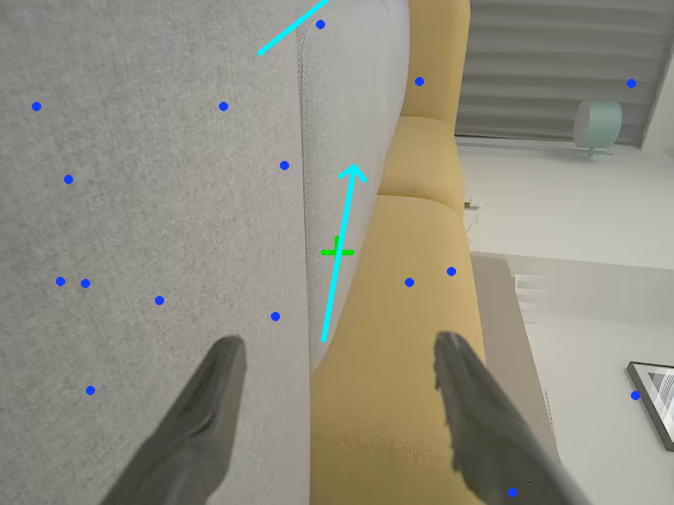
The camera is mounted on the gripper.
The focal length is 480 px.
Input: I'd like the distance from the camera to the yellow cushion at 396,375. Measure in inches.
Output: around 35.2 inches
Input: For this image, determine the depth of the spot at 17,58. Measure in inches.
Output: around 4.5 inches
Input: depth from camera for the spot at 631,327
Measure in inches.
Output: around 82.3 inches
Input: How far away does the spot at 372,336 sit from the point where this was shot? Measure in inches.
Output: around 39.0 inches
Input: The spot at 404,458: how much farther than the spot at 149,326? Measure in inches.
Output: around 23.1 inches
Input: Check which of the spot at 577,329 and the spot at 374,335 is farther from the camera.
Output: the spot at 577,329
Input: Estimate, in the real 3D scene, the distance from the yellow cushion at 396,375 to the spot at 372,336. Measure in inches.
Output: around 4.7 inches
